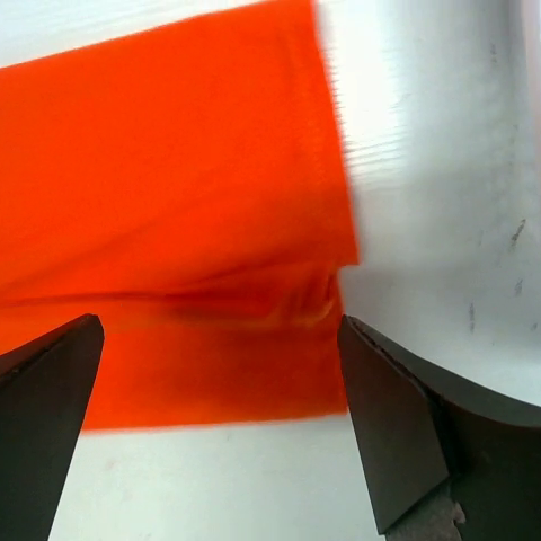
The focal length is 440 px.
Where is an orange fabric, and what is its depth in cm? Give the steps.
Location: (145, 180)
Endpoints: (101, 43), (122, 426)
Span in pixels = √((122 − 101)² + (426 − 43)²) = 384 px
Actual span ≈ 20.5 cm
Depth = focal length × actual span ÷ span in pixels = 440 × 20.5 ÷ 384 = 23.5 cm
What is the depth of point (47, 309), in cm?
24.5
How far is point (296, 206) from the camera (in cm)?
21.4
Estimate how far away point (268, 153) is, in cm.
21.0
